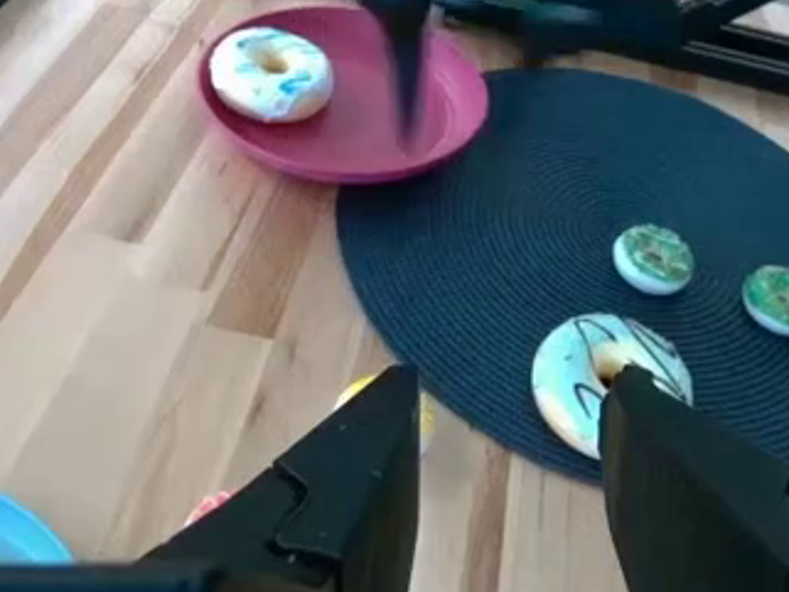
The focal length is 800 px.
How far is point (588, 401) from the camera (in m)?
0.399
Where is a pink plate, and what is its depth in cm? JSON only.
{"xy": [446, 133], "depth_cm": 55.9}
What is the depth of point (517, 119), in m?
0.595
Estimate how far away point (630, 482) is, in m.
0.092
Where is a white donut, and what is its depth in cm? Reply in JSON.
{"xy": [269, 74], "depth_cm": 52.7}
